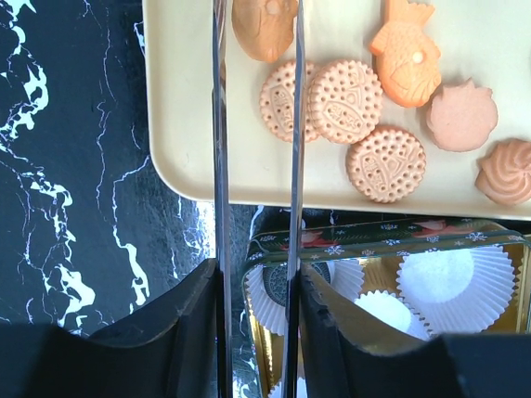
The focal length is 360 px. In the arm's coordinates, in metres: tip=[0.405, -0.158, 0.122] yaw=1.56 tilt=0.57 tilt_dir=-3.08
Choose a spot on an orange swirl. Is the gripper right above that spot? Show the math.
Orange swirl: pixel (513, 173)
Going straight down, the gripper lands at: (267, 207)
Gap right in the image: about 0.153 m
Gap up in the image: about 0.031 m
Image right, in the arm's axes = (cos(yaw), sin(yaw)) = (cos(1.56), sin(1.56)) = (0.011, 1.000)
Image up, in the arm's axes = (-sin(yaw), cos(yaw)) = (-1.000, 0.011)
Move = gap right * image right + gap up * image up = 0.153 * (0.011, 1.000) + 0.031 * (-1.000, 0.011) = (-0.029, 0.153) m
Goal = tip + move = (0.405, -0.158) + (-0.029, 0.153) = (0.376, -0.005) m
Distance to move = sqrt((-0.029)^2 + 0.153^2) = 0.156 m
Lined up (within 0.02 m)? 0.156 >= 0.02, so no
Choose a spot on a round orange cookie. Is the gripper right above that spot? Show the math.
Round orange cookie: pixel (385, 164)
Going straight down, the gripper lands at: (267, 207)
Gap right in the image: about 0.075 m
Gap up in the image: about 0.035 m
Image right, in the arm's axes = (cos(yaw), sin(yaw)) = (cos(1.56), sin(1.56)) = (0.011, 1.000)
Image up, in the arm's axes = (-sin(yaw), cos(yaw)) = (-1.000, 0.011)
Move = gap right * image right + gap up * image up = 0.075 * (0.011, 1.000) + 0.035 * (-1.000, 0.011) = (-0.034, 0.075) m
Goal = tip + move = (0.405, -0.158) + (-0.034, 0.075) = (0.371, -0.083) m
Distance to move = sqrt((-0.034)^2 + 0.075^2) = 0.082 m
Lined up (within 0.02 m)? 0.082 >= 0.02, so no
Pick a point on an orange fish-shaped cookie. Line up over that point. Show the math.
Orange fish-shaped cookie: pixel (407, 56)
Going straight down, the gripper lands at: (267, 207)
Gap right in the image: about 0.078 m
Gap up in the image: about 0.097 m
Image right, in the arm's axes = (cos(yaw), sin(yaw)) = (cos(1.56), sin(1.56)) = (0.011, 1.000)
Image up, in the arm's axes = (-sin(yaw), cos(yaw)) = (-1.000, 0.011)
Move = gap right * image right + gap up * image up = 0.078 * (0.011, 1.000) + 0.097 * (-1.000, 0.011) = (-0.096, 0.079) m
Goal = tip + move = (0.405, -0.158) + (-0.096, 0.079) = (0.309, -0.079) m
Distance to move = sqrt((-0.096)^2 + 0.079^2) = 0.124 m
Already lined up (within 0.02 m)? 0.124 >= 0.02, so no
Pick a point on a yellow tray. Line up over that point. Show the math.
Yellow tray: pixel (492, 41)
Going straight down, the gripper lands at: (267, 207)
Gap right in the image: about 0.131 m
Gap up in the image: about 0.107 m
Image right, in the arm's axes = (cos(yaw), sin(yaw)) = (cos(1.56), sin(1.56)) = (0.011, 1.000)
Image up, in the arm's axes = (-sin(yaw), cos(yaw)) = (-1.000, 0.011)
Move = gap right * image right + gap up * image up = 0.131 * (0.011, 1.000) + 0.107 * (-1.000, 0.011) = (-0.106, 0.132) m
Goal = tip + move = (0.405, -0.158) + (-0.106, 0.132) = (0.299, -0.026) m
Distance to move = sqrt((-0.106)^2 + 0.132^2) = 0.169 m
Already lined up (within 0.02 m)? 0.169 >= 0.02, so no
